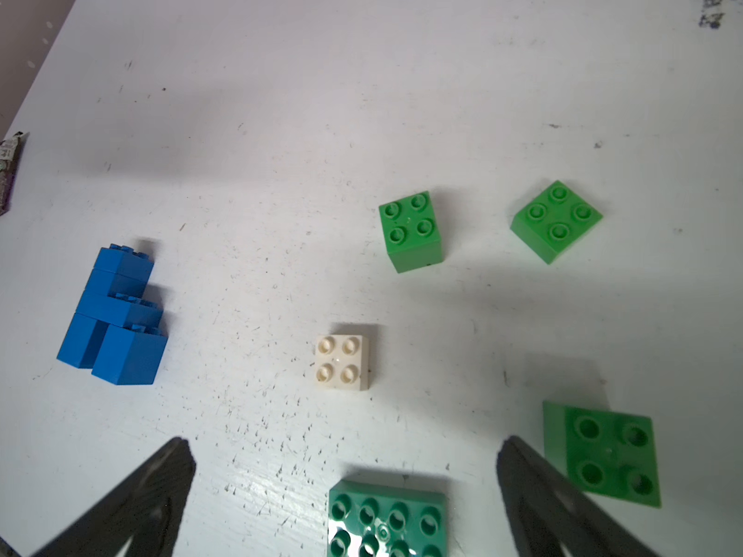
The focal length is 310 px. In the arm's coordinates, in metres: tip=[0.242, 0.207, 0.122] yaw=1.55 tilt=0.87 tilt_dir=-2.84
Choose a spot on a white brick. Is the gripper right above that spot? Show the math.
White brick: at (343, 361)
Going straight down, the gripper lands at: (409, 424)
Offset right in the picture ~ -0.036 m
Offset up in the picture ~ 0.034 m
Picture right, in the arm's axes = (cos(yaw), sin(yaw)) = (cos(1.55), sin(1.55)) = (0.021, 1.000)
Picture up, in the arm's axes = (-sin(yaw), cos(yaw)) = (-1.000, 0.021)
Move = offset right * picture right + offset up * picture up = -0.036 * (0.021, 1.000) + 0.034 * (-1.000, 0.021) = (-0.035, -0.035) m
New position = tip + move = (0.242, 0.207) + (-0.035, -0.035) = (0.207, 0.172) m
Distance to move = sqrt((-0.035)**2 + (-0.035)**2) = 0.049 m
Lined up (within 0.02 m)? 0.049 >= 0.02, so no
